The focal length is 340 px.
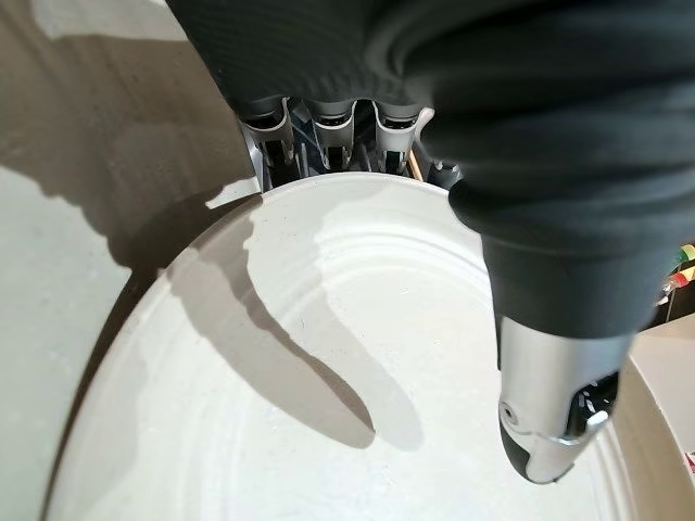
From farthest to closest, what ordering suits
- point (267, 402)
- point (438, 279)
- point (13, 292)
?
point (438, 279)
point (267, 402)
point (13, 292)

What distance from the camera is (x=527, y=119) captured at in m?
0.05

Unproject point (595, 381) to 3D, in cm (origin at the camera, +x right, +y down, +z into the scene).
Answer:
(4.8, 2.0, 6.9)

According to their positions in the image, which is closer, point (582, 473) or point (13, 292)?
point (13, 292)

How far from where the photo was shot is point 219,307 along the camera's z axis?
12.1cm

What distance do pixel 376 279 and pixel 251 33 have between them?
0.371 feet

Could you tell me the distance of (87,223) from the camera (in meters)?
0.10

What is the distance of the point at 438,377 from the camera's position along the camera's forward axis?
157 mm

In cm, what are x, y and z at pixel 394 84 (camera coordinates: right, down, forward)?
(0.7, -3.7, 6.4)

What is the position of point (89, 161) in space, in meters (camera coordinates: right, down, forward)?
(-0.081, -0.036, 0.104)

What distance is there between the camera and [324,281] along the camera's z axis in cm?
15.1

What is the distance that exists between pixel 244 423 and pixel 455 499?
8.7 cm

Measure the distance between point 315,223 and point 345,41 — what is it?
0.08 metres

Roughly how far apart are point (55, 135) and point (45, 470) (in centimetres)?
8.9

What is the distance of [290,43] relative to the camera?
0.07m

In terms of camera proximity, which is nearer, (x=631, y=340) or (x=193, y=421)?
(x=631, y=340)

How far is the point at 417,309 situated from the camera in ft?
0.55

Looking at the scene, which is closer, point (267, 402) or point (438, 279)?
point (267, 402)

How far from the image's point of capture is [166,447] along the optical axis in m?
0.10

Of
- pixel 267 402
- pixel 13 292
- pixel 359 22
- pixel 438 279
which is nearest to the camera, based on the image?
pixel 359 22

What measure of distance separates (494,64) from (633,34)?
0.01m

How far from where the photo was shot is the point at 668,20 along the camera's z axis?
35 mm

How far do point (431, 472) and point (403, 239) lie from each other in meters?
0.10
